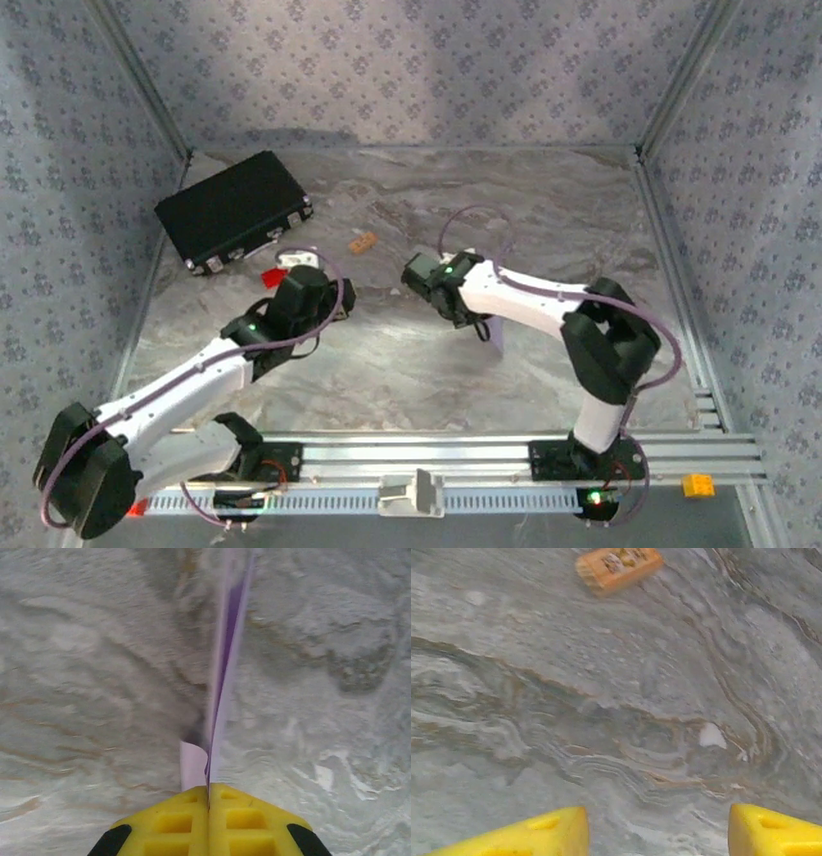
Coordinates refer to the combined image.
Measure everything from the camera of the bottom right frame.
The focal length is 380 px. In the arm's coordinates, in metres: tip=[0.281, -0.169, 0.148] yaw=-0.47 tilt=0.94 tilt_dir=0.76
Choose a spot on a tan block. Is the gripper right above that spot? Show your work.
Tan block: pixel (618, 561)
Where the gripper would land: (557, 841)
Gap right in the picture ≈ 0.021 m
Gap up in the picture ≈ 0.183 m
Picture right, in the arm's axes = (cos(yaw), sin(yaw)) = (cos(-0.47), sin(-0.47)) = (0.892, -0.453)
Picture up, in the arm's axes = (-sin(yaw), cos(yaw)) = (0.453, 0.892)
Move = gap right × picture right + gap up × picture up = 0.021 × (0.892, -0.453) + 0.183 × (0.453, 0.892) = (0.102, 0.154) m
New position = tip + move = (0.281, -0.169) + (0.102, 0.154) = (0.383, -0.015) m
Distance to move = √(0.102² + 0.154²) = 0.185 m
Lined up (within 0.02 m)? 0.185 ≥ 0.02, so no
